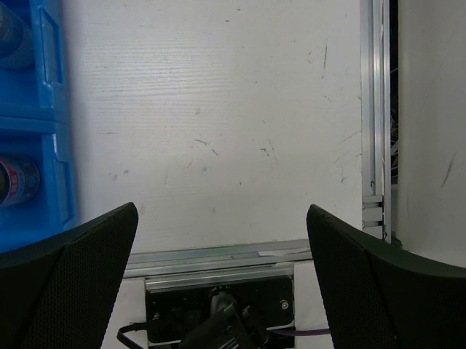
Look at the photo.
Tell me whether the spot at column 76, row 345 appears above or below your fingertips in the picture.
below
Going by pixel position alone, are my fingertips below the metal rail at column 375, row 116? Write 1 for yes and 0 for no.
1
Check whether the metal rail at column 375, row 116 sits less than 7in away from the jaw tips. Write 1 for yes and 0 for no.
0
